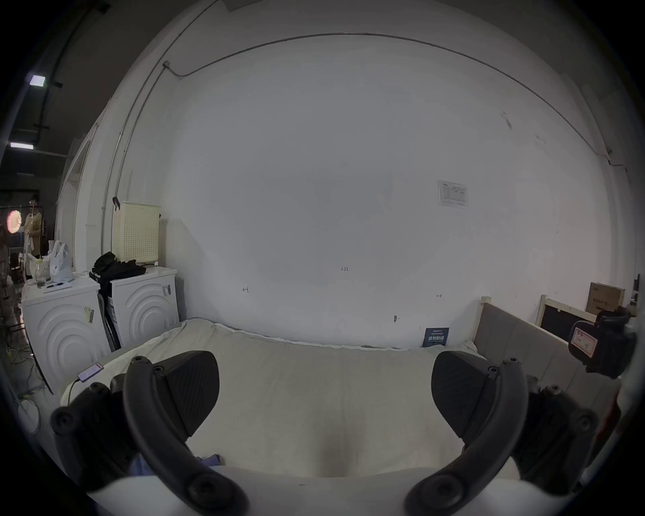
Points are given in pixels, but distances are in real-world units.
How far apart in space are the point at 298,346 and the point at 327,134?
1.284 meters

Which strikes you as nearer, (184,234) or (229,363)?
(229,363)

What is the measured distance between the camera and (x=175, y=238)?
1.264 meters

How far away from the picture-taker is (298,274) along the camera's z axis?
1.129 metres

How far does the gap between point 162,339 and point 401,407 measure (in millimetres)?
1219

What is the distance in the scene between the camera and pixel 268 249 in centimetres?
114.5

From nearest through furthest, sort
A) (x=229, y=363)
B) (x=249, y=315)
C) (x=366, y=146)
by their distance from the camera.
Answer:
(x=229, y=363)
(x=366, y=146)
(x=249, y=315)

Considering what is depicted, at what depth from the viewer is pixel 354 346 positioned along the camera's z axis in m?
1.054

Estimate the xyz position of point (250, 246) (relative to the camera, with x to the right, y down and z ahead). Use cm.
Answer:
(-46.1, -7.7, 116.4)

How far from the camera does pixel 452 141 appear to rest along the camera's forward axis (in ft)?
3.053

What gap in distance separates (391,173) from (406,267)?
0.564 meters

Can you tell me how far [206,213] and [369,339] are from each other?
4.629 ft

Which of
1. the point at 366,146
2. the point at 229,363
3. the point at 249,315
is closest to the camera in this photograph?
the point at 229,363

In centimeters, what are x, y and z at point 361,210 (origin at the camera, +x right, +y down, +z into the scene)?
(22.3, -27.6, 105.4)

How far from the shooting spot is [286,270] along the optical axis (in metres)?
1.139

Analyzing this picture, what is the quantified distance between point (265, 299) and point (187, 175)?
1190 mm

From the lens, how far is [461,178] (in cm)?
94.9

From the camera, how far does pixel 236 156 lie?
113.1cm

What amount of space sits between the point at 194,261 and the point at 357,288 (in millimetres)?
1204

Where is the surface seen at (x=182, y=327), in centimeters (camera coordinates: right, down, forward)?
(-89.0, 43.5, 94.9)

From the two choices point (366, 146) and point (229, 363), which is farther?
point (366, 146)

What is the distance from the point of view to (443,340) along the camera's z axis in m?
1.025
